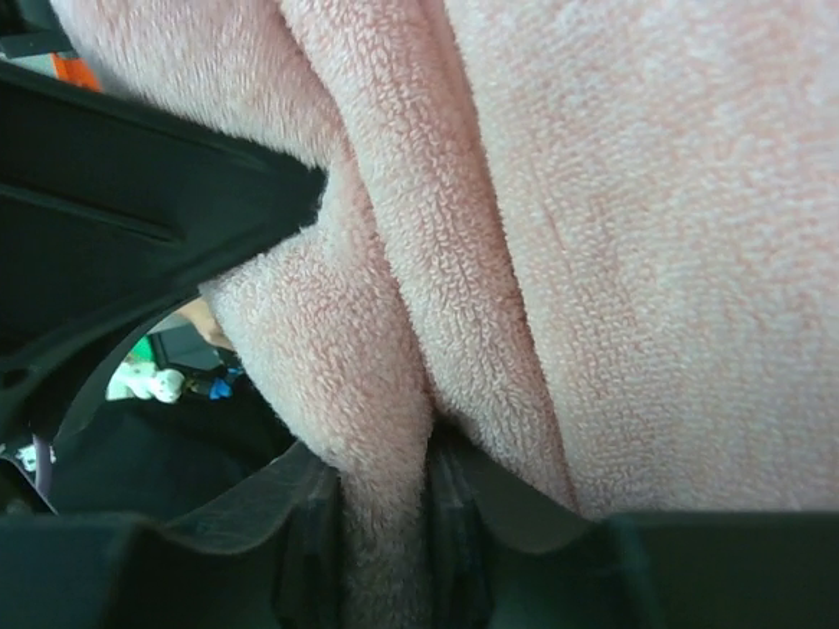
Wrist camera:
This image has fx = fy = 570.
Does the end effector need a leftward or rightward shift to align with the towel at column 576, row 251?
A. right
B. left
A
